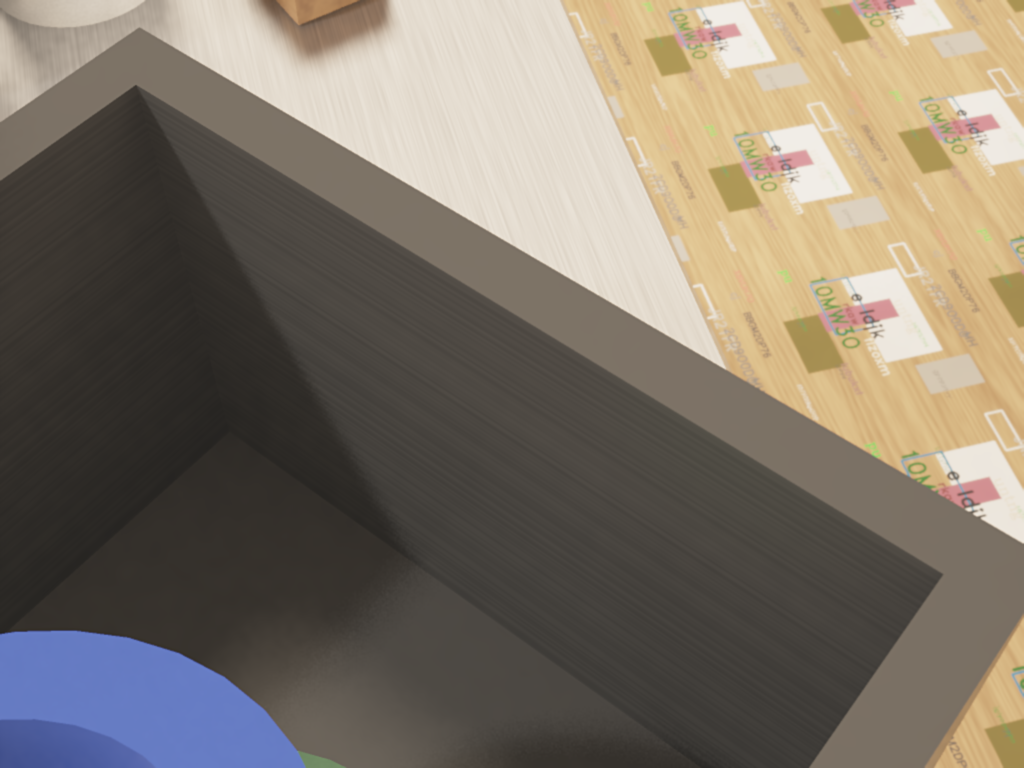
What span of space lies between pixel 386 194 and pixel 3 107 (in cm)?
24.1

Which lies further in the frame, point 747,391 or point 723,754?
point 723,754

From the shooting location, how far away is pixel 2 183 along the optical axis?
0.265m

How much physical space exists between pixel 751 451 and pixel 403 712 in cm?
13.3

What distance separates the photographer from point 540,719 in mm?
326

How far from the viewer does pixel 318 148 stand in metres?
0.270

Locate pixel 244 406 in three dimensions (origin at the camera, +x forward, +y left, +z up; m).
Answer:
(0.355, 0.066, -0.006)

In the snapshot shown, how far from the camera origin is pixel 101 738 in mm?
218

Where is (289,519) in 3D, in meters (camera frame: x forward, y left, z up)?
(0.358, 0.055, -0.034)

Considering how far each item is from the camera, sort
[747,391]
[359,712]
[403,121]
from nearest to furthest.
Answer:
[747,391], [359,712], [403,121]

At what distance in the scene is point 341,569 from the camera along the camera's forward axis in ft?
1.145

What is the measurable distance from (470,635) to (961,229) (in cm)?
140.3

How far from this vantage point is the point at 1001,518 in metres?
1.391

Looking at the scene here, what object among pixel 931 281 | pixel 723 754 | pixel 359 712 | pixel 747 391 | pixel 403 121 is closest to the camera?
pixel 747 391

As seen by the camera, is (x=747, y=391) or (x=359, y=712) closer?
(x=747, y=391)

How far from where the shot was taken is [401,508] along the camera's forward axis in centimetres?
33.3

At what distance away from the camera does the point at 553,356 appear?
9.69 inches

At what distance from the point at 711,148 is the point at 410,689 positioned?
143.7cm

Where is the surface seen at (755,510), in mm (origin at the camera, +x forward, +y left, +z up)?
(237, -40, -21)

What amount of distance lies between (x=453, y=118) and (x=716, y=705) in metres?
0.224

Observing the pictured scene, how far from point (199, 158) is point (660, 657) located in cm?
13.7

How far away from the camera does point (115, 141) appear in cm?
28.4
